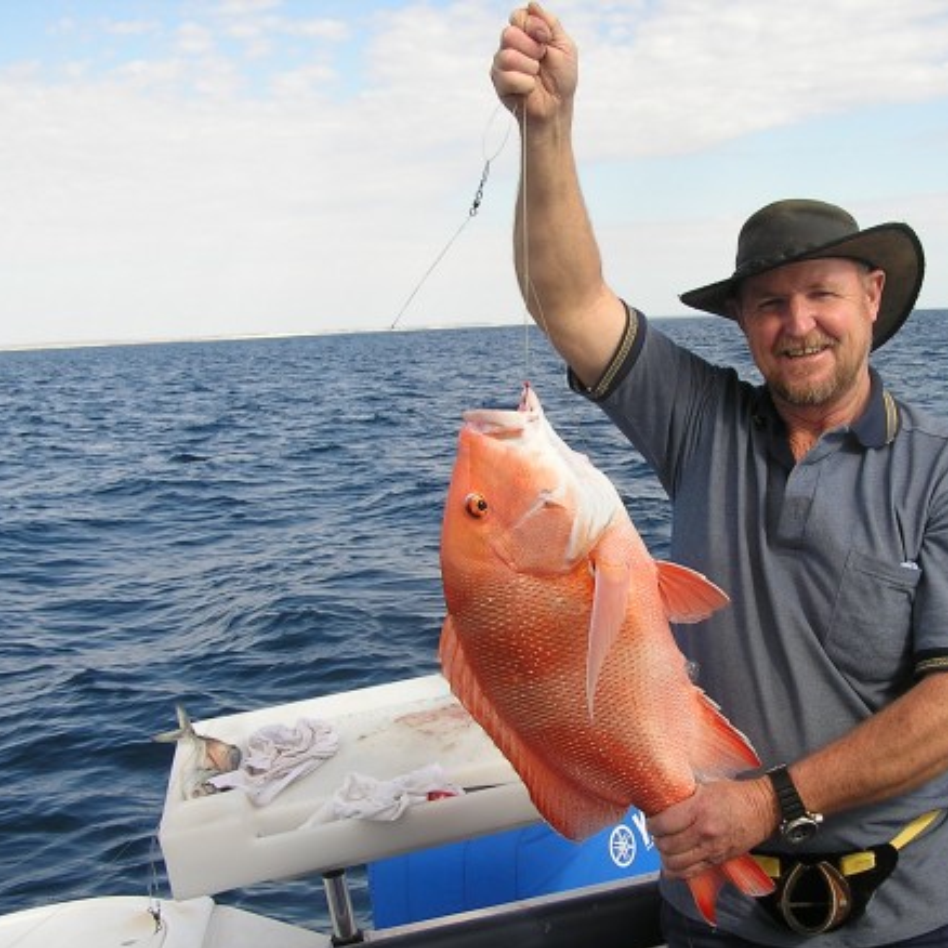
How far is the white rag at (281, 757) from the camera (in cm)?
330.5
